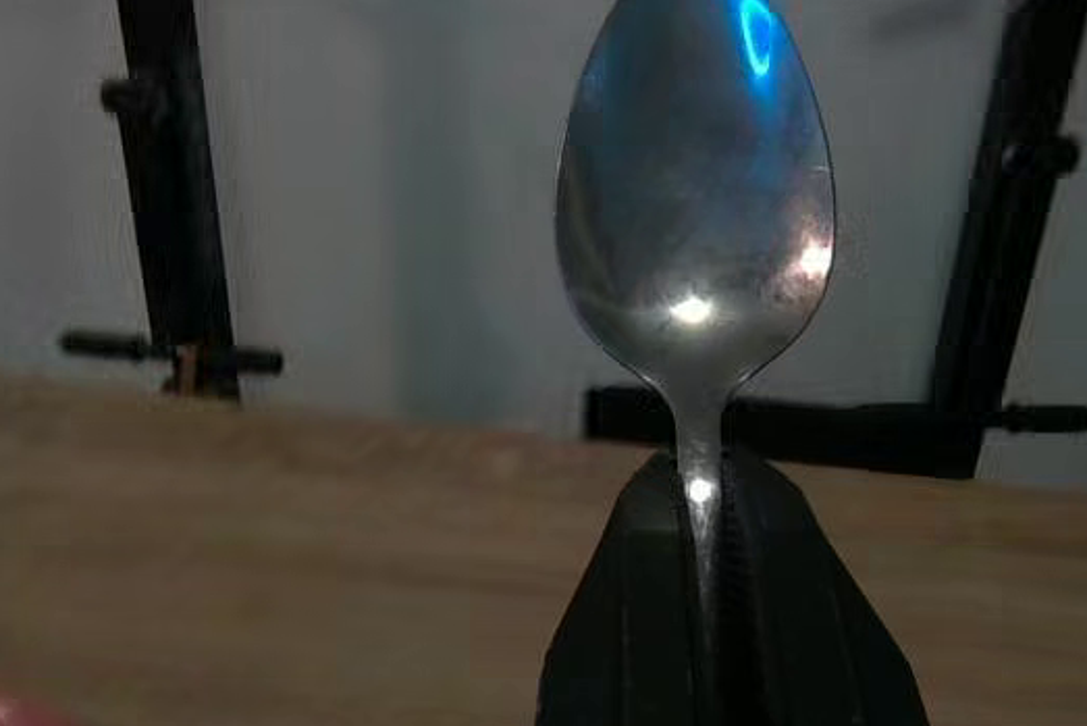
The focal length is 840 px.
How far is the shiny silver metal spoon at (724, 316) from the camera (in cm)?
11.5
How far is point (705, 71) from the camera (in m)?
0.12
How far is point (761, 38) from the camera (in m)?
0.12
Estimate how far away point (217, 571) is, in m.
0.38
